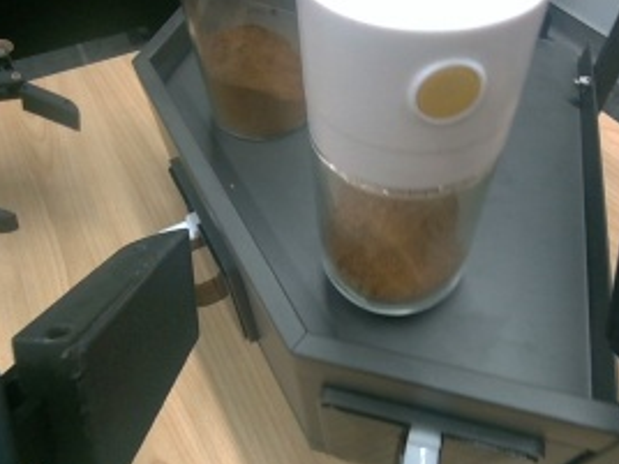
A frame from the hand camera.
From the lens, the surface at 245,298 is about 26.0 cm away.
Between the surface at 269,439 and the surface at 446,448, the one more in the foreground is the surface at 446,448.
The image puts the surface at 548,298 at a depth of 20.1 cm.
